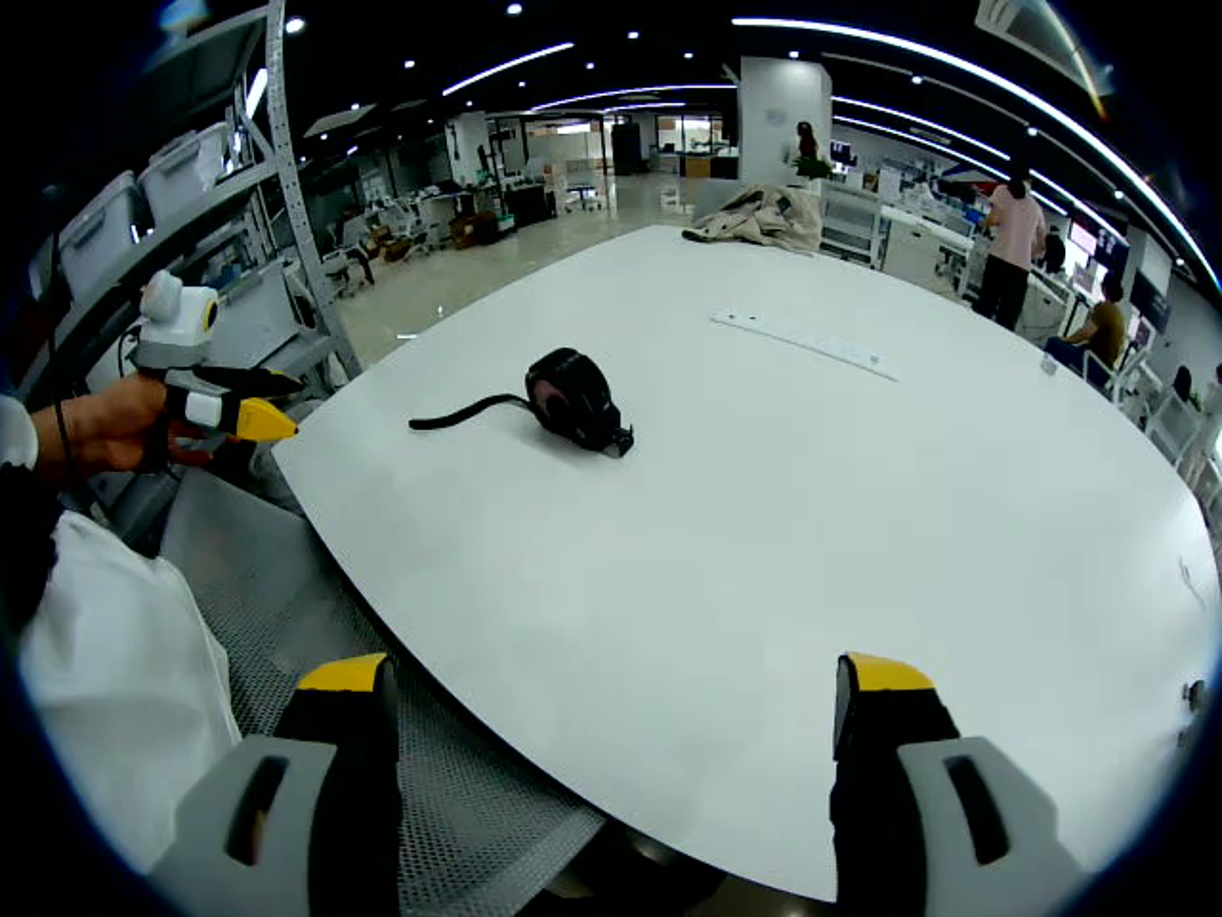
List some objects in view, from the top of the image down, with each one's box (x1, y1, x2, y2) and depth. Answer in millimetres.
green potted plant: [794, 157, 832, 180], 2444 mm
gray mesh chair: [565, 159, 603, 210], 4680 mm
gray mesh chair: [691, 178, 748, 224], 1104 mm
gray mesh chair: [821, 181, 880, 269], 2164 mm
white ruler: [712, 309, 897, 382], 491 mm
black tape measure: [409, 348, 634, 457], 353 mm

